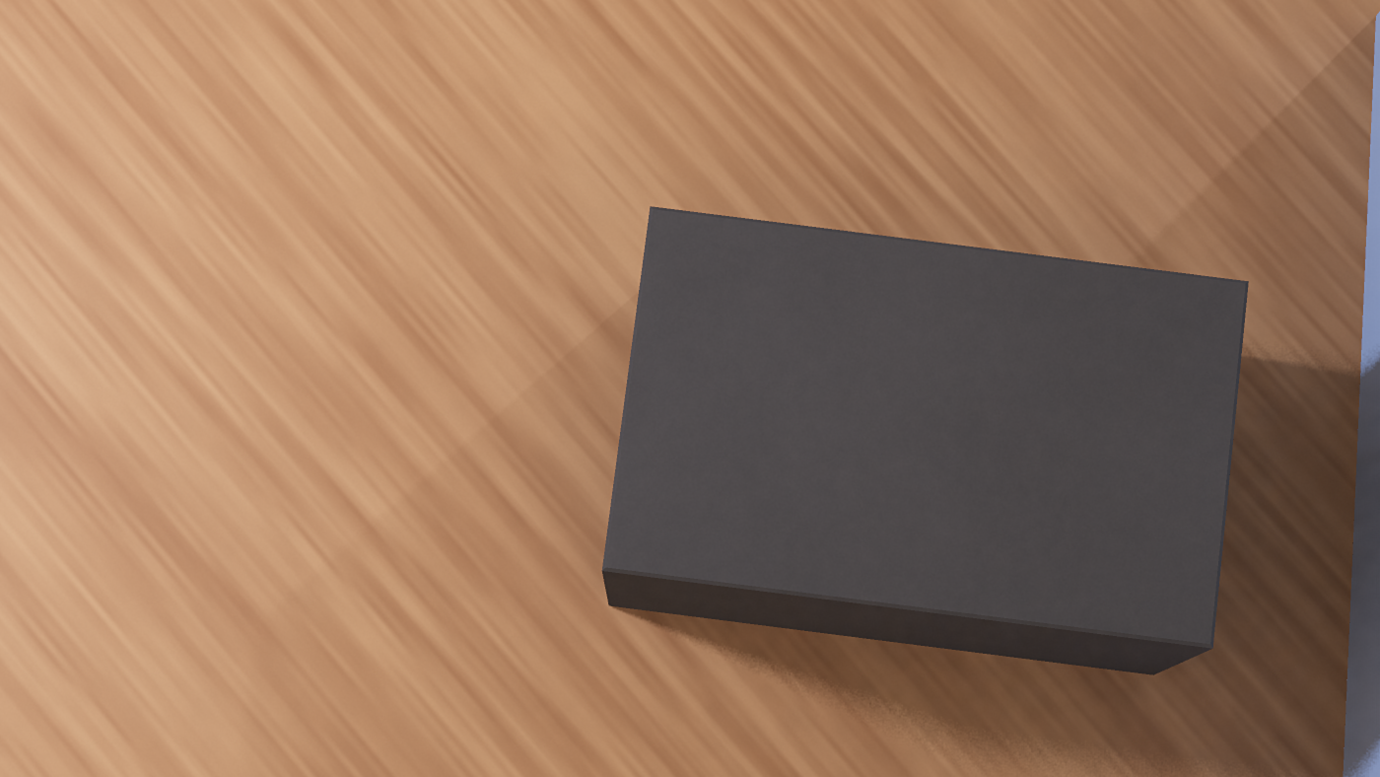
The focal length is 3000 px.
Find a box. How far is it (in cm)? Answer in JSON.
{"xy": [926, 443], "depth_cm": 67.1}
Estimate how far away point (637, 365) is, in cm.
67.3
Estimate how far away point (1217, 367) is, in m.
0.674
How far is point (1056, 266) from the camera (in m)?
0.678
